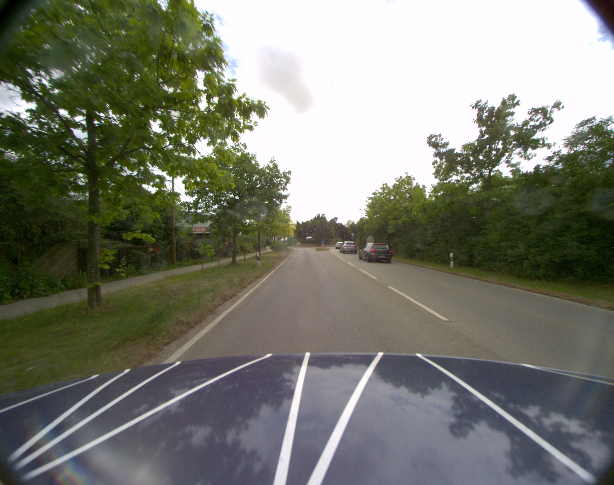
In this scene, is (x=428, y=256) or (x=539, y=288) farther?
(x=428, y=256)

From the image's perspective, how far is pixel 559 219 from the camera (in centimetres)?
754

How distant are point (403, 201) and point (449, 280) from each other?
41.8ft

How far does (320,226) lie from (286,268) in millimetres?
47662

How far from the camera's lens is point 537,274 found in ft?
28.7

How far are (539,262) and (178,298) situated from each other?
41.7 ft

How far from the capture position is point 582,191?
24.6 feet

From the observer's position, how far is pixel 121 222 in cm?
760

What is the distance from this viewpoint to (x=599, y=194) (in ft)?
23.4

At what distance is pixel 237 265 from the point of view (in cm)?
1356

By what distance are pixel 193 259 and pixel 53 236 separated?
1021cm

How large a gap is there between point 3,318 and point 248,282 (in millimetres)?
6233

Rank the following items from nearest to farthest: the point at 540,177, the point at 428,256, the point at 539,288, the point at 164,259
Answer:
the point at 539,288, the point at 540,177, the point at 164,259, the point at 428,256

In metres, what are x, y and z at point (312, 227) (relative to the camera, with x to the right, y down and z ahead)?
(1.33, -4.92, 62.28)

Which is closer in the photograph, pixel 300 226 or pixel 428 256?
pixel 428 256

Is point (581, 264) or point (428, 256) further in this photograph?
point (428, 256)

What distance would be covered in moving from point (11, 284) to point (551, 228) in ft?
61.4

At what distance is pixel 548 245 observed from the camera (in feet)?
26.3

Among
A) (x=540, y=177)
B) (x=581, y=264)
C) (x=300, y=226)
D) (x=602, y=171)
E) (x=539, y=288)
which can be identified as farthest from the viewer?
(x=300, y=226)

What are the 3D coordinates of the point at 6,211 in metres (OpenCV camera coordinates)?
(-9.40, -1.06, 6.73)

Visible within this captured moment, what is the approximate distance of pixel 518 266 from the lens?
9235mm

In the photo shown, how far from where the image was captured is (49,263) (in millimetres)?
8527

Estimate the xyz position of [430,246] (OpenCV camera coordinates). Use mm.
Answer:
(9241, 117, 16332)
